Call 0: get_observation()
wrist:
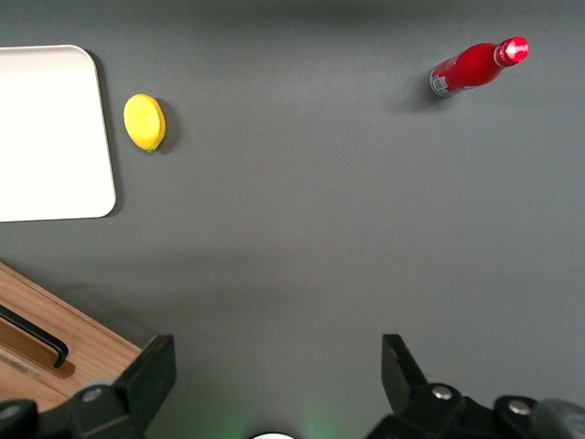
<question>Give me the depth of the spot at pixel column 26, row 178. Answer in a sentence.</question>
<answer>In camera coordinates, the spot at pixel column 26, row 178 has a depth of 574 mm.</answer>
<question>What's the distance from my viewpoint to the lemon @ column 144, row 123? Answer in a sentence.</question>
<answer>From the viewpoint of this photo, the lemon @ column 144, row 123 is 528 mm away.</answer>
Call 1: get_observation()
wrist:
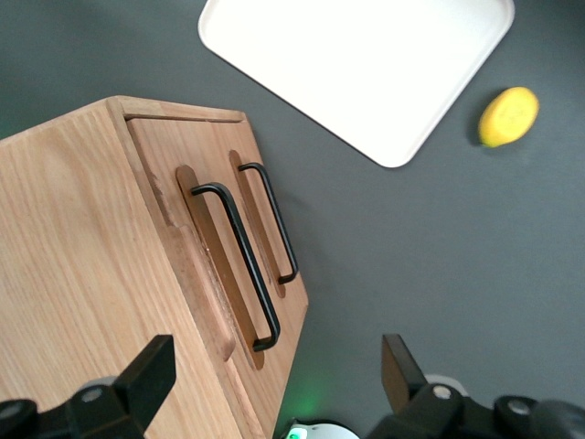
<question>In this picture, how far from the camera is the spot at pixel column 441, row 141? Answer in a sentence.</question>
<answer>Looking through the camera, the spot at pixel column 441, row 141 is about 517 mm away.</answer>
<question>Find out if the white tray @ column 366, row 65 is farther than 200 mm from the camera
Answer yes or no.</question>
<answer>Yes.</answer>
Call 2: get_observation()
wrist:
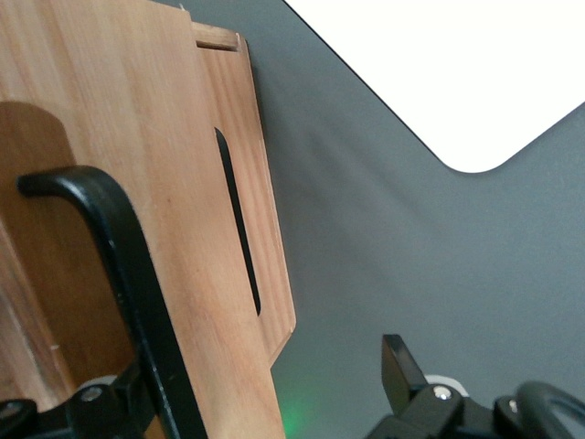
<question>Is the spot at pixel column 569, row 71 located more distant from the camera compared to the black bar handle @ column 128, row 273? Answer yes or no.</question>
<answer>Yes.</answer>
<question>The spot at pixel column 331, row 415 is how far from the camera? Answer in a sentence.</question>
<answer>From the look of it, the spot at pixel column 331, row 415 is 483 mm from the camera.</answer>
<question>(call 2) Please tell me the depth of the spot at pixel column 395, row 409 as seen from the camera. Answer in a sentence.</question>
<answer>The spot at pixel column 395, row 409 sits 116 mm from the camera.</answer>
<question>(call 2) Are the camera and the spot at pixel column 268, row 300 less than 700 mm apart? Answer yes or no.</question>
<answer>Yes.</answer>
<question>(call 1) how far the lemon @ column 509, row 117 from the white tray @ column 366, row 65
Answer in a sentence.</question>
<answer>The vector from the lemon @ column 509, row 117 to the white tray @ column 366, row 65 has a length of 205 mm.</answer>
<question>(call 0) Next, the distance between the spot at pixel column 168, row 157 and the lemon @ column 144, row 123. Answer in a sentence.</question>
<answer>The direct distance between the spot at pixel column 168, row 157 and the lemon @ column 144, row 123 works out to 68 mm.</answer>
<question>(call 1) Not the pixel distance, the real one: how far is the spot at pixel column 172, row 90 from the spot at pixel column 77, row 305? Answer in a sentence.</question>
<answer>The direct distance between the spot at pixel column 172, row 90 and the spot at pixel column 77, row 305 works out to 395 mm.</answer>
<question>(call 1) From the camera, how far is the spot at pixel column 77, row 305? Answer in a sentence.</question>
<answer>The distance from the camera to the spot at pixel column 77, row 305 is 288 mm.</answer>
